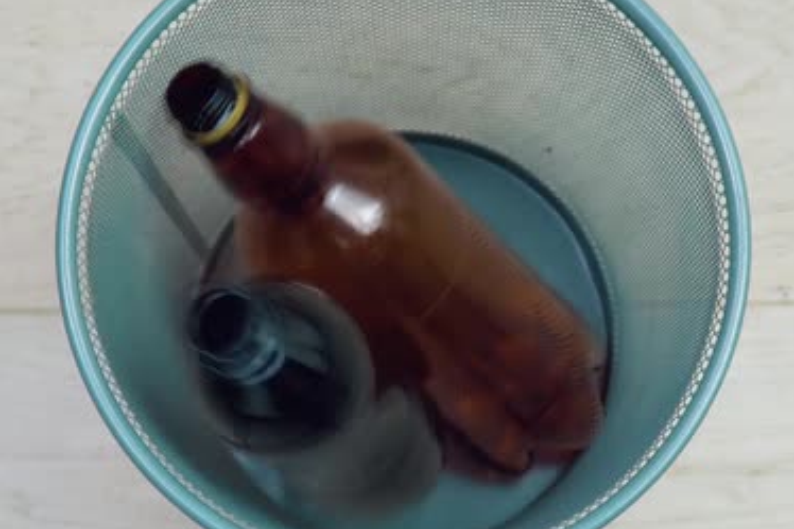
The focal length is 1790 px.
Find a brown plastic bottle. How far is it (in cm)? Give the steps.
Location: (400, 268)
Endpoints: (179, 73), (591, 438)
Size in the image = sqrt((591 - 179)^2 + (438 - 73)^2) = 550 px
True size: about 25.0 cm
Distance = focal length * true size / size in the image = 1790 * 25.0 / 550 = 81.4 cm
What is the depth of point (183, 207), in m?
0.821
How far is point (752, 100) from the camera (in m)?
0.938
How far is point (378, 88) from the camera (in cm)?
87.7
